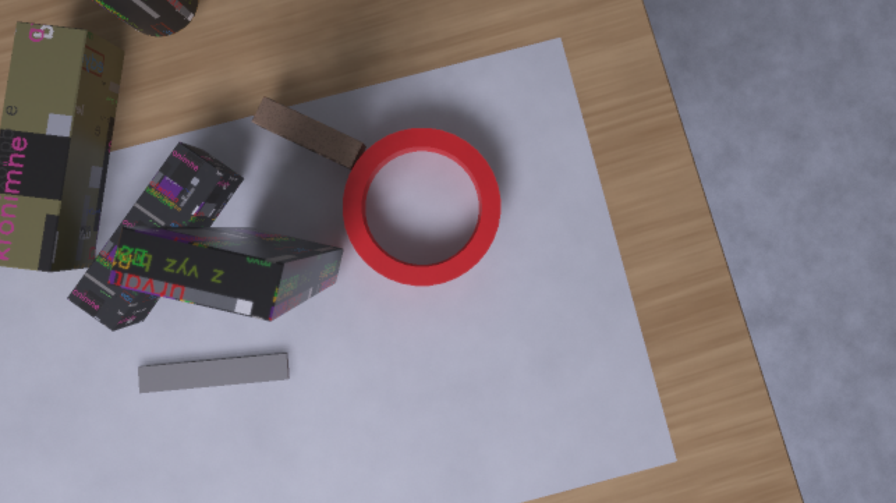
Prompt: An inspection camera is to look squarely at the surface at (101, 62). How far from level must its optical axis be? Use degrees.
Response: 0 deg

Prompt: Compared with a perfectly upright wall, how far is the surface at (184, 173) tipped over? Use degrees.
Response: 90 deg

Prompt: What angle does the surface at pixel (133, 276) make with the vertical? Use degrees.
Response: 90 deg

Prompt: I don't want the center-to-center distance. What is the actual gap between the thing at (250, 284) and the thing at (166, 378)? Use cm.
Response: 5 cm

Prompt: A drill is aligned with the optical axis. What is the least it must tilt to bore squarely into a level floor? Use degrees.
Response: 3 deg

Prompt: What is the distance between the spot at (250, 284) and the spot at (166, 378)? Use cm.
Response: 21 cm

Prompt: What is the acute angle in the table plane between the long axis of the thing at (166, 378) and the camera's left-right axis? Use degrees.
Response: 5 deg

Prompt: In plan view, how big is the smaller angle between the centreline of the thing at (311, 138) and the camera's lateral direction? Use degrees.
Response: 25 deg

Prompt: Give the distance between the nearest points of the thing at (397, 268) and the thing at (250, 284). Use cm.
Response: 1 cm

